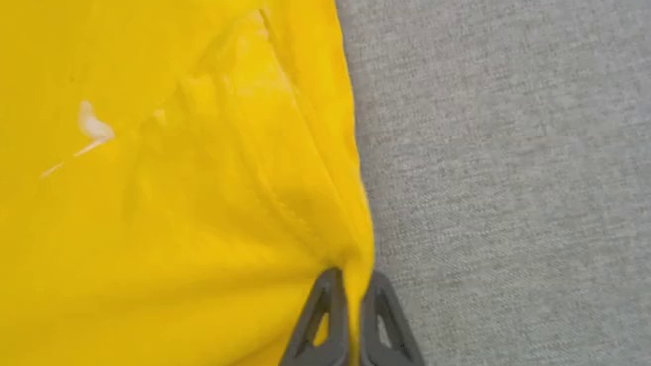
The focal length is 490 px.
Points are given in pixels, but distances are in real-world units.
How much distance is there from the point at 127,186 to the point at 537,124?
123 mm

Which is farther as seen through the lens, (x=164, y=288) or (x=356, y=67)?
(x=356, y=67)

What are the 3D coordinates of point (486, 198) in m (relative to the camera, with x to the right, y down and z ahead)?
(0.046, 0.005, 0.140)

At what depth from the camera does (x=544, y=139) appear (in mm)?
141

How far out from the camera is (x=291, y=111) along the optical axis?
13.3 cm

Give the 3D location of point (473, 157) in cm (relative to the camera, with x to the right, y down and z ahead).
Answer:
(4.3, -0.7, 14.4)

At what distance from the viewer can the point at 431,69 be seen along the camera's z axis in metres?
0.155

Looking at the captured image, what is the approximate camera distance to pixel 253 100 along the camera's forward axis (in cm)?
13.8

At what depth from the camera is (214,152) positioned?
0.463 feet

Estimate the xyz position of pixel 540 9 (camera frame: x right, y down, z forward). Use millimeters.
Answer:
(66, -53, 154)

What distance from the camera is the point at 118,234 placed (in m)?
0.144

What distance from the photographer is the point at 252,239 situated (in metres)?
0.134

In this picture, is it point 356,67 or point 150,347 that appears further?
point 356,67

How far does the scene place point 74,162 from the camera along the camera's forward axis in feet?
0.527

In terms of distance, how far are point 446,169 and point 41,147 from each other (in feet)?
0.437

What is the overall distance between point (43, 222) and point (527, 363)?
0.493 feet

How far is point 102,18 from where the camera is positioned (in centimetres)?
17.6

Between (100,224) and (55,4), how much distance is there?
0.292ft

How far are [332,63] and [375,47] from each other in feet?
0.075

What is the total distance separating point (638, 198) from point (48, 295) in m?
0.170

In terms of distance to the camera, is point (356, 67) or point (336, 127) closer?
point (336, 127)
